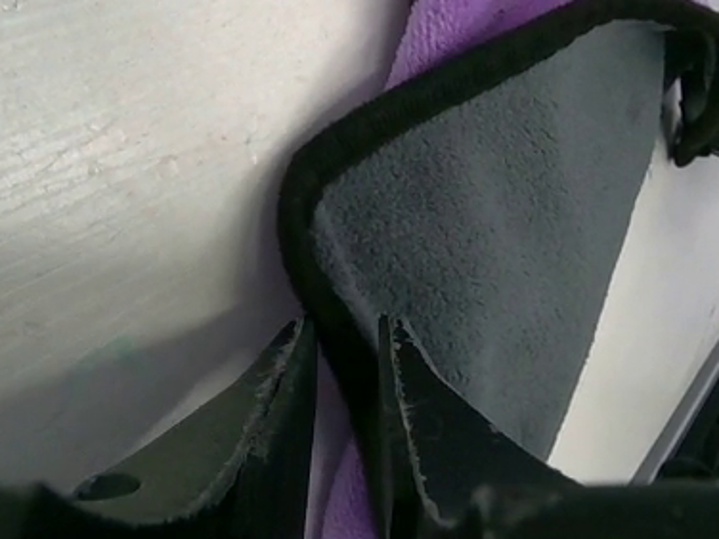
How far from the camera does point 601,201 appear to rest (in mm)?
221

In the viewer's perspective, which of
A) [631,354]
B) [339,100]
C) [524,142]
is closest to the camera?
[339,100]

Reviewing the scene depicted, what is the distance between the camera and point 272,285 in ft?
0.529

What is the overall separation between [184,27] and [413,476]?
91mm

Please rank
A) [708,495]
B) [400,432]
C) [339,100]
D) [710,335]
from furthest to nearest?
[710,335] → [339,100] → [400,432] → [708,495]

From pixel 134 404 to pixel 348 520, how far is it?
0.066 metres

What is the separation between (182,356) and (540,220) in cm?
10.2

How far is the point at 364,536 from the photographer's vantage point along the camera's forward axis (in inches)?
7.21

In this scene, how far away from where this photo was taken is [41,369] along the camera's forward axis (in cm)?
12.6

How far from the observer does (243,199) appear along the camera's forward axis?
0.149 meters

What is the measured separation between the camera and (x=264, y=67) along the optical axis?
14.5 cm

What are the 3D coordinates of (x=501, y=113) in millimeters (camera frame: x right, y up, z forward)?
(35, 38, 180)

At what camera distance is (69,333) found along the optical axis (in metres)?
0.128

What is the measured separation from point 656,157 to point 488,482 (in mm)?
283

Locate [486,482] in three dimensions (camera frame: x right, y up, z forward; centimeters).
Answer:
(1.2, -2.1, 7.4)

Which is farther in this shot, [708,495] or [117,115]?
[117,115]

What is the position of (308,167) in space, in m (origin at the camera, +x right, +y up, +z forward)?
(-0.010, 0.021, 0.150)

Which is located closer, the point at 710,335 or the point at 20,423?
the point at 20,423

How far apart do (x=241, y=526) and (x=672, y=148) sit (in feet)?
1.045

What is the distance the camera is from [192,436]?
0.090 m

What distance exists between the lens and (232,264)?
15.1 centimetres

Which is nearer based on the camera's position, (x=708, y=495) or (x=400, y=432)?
(x=708, y=495)
